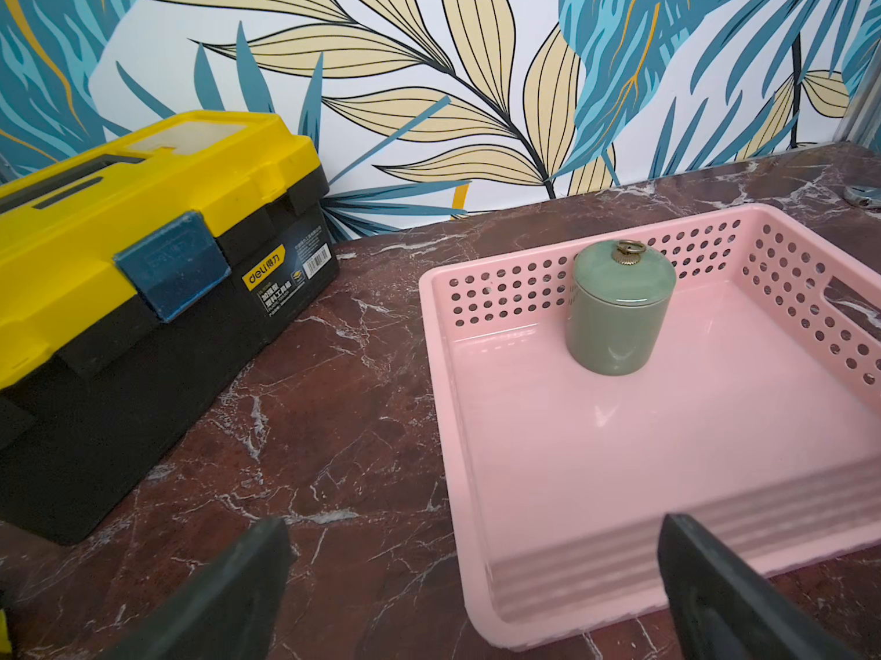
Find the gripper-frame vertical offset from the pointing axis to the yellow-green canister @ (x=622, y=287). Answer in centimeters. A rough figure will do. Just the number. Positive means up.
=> -3
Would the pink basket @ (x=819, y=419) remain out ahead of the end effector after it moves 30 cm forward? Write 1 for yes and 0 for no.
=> 0
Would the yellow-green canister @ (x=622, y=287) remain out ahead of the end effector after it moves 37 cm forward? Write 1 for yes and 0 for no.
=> 0
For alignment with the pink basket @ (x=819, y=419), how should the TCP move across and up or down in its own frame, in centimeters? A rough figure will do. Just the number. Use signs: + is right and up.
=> (+27, -12)
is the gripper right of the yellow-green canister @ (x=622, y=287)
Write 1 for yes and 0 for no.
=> 0
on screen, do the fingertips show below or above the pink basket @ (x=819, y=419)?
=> below
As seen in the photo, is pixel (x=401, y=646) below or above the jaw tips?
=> below
